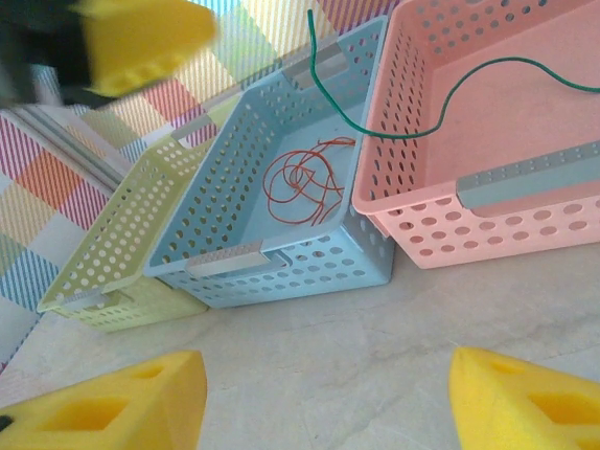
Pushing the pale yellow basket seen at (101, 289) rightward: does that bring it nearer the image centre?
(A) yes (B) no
A
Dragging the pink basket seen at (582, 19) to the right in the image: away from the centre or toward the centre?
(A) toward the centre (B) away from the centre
B
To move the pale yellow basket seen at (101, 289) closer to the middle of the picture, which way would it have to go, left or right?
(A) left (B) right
B
